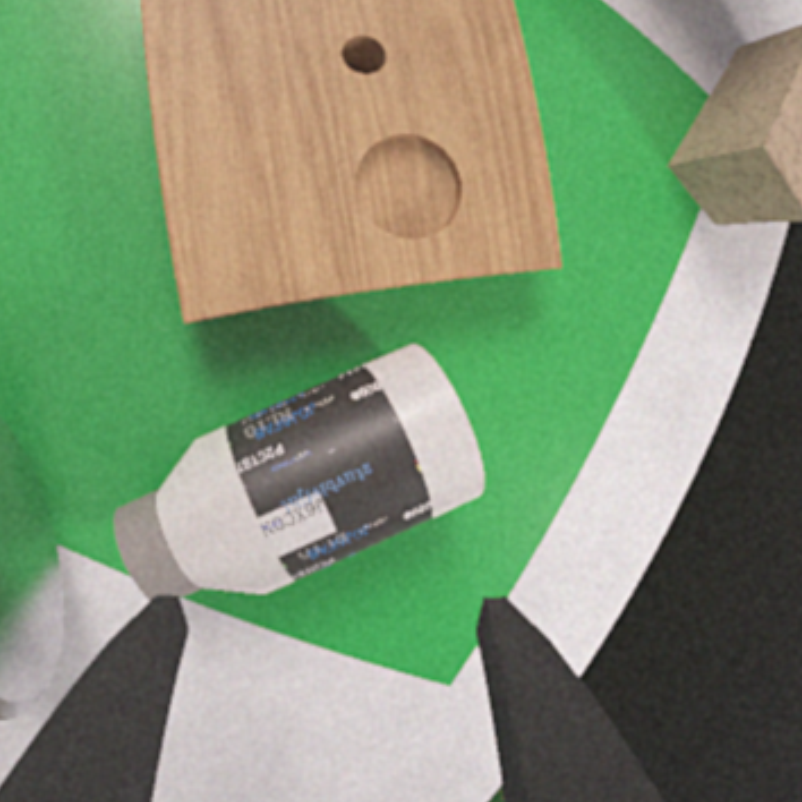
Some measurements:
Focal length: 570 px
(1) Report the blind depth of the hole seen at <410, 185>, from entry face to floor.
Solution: ~0.005 m
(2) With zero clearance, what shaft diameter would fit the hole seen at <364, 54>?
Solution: ~0.013 m
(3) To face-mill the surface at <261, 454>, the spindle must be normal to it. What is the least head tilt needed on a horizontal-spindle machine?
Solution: ~43°
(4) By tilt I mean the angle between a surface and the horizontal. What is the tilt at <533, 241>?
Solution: ~0°
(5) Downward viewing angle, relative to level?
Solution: ~71°
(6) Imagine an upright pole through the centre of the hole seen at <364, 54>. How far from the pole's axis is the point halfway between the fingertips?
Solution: ~0.134 m
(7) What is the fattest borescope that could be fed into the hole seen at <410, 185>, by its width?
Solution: ~0.030 m
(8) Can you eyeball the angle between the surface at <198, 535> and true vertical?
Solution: ~58°
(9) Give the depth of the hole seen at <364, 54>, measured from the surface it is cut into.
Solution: ~0.021 m
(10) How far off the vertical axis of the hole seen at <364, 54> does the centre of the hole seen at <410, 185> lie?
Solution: ~0.040 m
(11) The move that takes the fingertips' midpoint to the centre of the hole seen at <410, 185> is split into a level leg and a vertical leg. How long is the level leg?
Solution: ~0.099 m
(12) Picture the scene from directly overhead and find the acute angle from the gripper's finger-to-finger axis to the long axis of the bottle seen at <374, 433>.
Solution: ~22°
